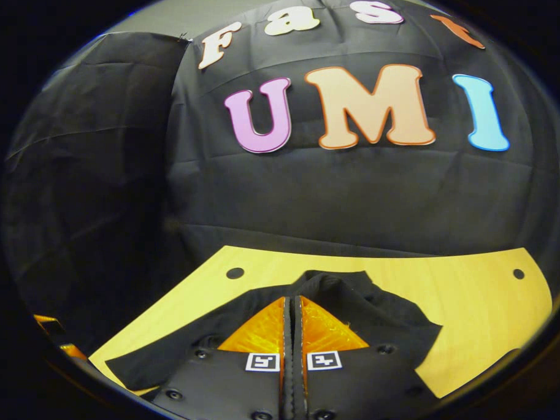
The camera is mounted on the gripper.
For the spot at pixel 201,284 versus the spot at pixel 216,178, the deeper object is the spot at pixel 216,178.
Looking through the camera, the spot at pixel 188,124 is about 0.80 m away.
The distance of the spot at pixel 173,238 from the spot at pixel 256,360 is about 1.04 m.
